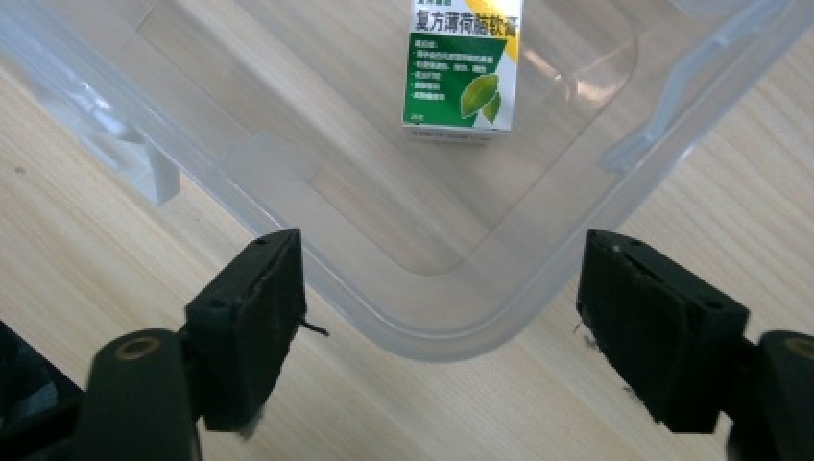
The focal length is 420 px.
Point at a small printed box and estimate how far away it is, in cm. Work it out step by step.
Pixel: (465, 31)
Endpoints: (407, 64), (514, 73)
Size in the image = sqrt((514 - 407)^2 + (73 - 64)^2) = 107 px
Actual size ≈ 4.4 cm
Depth = focal length * actual size / size in the image = 420 * 4.4 / 107 = 17.3 cm
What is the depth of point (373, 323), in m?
0.13
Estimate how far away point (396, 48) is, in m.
0.22
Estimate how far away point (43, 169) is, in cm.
22.5
